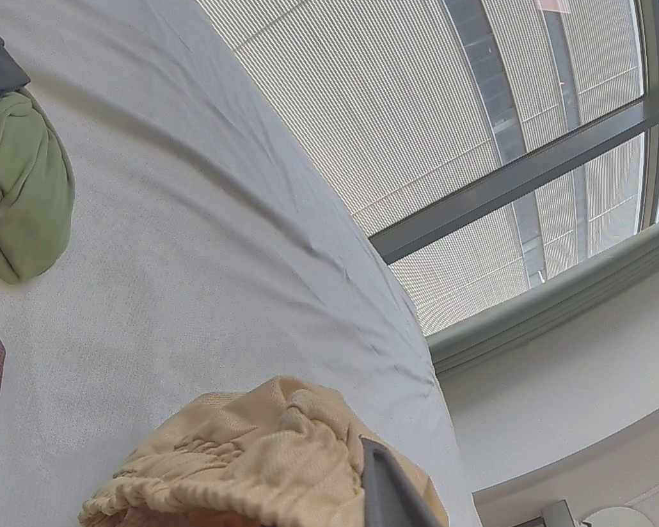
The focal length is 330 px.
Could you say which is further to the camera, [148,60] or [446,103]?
[446,103]

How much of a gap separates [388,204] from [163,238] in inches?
50.16

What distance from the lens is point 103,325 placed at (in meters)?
0.215

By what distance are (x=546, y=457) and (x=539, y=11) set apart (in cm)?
221.9

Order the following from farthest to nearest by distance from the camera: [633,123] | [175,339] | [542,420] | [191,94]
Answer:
[542,420]
[633,123]
[191,94]
[175,339]

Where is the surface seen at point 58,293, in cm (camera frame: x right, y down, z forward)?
(-18.8, 2.0, 19.2)

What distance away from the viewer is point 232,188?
0.484m

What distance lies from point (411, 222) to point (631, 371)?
1637 millimetres

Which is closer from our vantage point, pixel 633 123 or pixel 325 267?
pixel 325 267

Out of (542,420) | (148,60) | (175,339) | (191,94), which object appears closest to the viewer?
(175,339)

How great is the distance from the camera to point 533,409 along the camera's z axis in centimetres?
169.1

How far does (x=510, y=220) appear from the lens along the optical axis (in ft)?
4.878

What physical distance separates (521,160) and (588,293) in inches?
39.83

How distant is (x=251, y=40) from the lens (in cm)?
98.3

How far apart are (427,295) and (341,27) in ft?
4.364

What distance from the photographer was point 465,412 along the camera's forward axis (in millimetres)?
1894

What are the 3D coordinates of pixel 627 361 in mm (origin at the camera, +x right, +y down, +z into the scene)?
(1793, 582, 1509)

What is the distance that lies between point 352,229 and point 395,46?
0.681 metres

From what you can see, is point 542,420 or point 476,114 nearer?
point 476,114

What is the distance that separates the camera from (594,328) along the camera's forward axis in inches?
68.16

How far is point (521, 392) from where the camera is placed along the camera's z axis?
178.6cm

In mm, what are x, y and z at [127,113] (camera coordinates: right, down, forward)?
(-231, -171, 326)

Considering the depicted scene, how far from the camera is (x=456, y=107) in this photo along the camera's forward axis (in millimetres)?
1210
